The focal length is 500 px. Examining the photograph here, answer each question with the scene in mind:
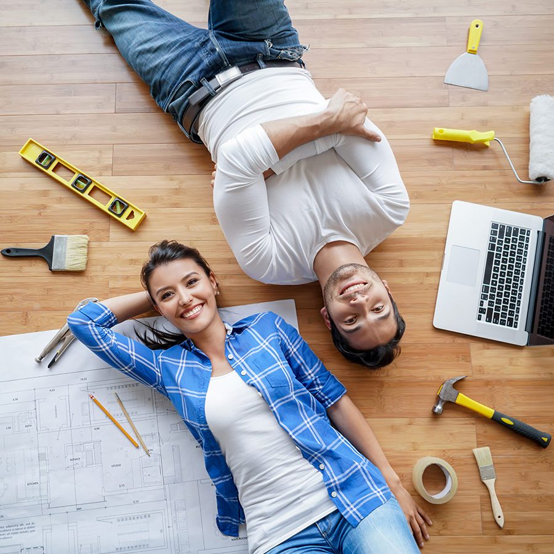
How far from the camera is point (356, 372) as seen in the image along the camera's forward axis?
67.7 inches

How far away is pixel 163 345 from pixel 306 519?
0.70m

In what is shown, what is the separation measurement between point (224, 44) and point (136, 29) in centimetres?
35

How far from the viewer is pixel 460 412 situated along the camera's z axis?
66.9 inches

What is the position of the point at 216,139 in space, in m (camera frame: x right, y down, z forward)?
(-0.19, -0.43, 1.56)

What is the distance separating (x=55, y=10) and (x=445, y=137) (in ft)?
4.92

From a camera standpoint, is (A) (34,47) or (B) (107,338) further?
(A) (34,47)

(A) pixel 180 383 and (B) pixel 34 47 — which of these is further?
(B) pixel 34 47

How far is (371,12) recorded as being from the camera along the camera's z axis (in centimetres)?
185

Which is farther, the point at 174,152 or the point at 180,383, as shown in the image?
the point at 174,152

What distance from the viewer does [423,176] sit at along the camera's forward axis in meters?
1.80

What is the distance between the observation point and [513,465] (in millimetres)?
1676

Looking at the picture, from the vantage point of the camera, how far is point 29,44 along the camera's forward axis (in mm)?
1828

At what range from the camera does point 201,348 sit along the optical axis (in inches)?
61.5

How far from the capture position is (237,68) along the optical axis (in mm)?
1559

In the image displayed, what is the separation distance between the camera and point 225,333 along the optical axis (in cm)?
158

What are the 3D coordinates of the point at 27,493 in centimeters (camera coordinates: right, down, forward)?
(-81, 70, 162)

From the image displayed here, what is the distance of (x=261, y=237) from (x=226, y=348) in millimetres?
364

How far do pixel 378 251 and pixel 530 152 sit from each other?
0.65 m

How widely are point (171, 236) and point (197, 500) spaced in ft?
2.91

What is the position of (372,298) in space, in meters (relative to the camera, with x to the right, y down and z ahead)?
(0.27, 0.06, 1.39)
